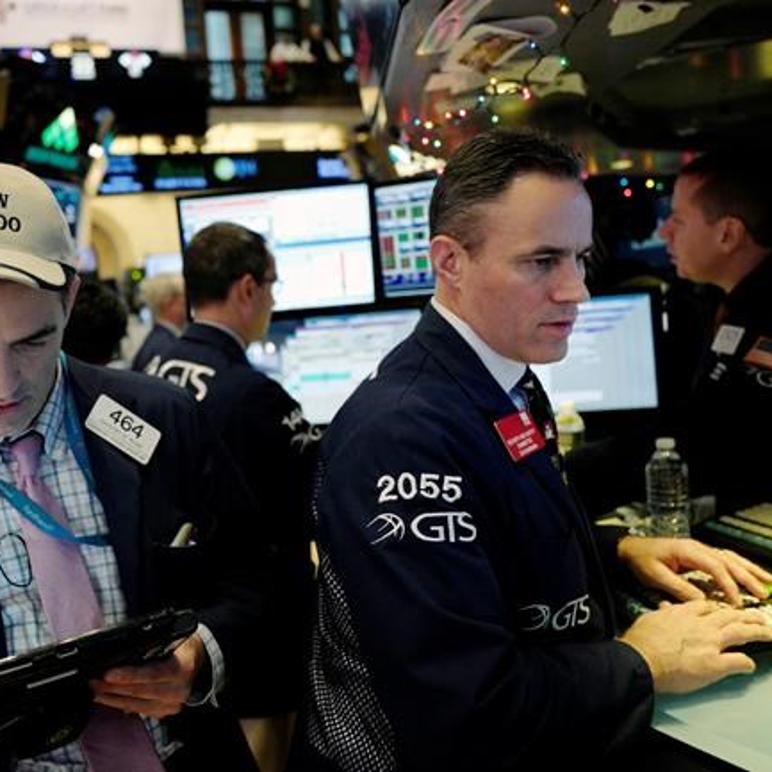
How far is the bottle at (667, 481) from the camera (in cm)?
134.7
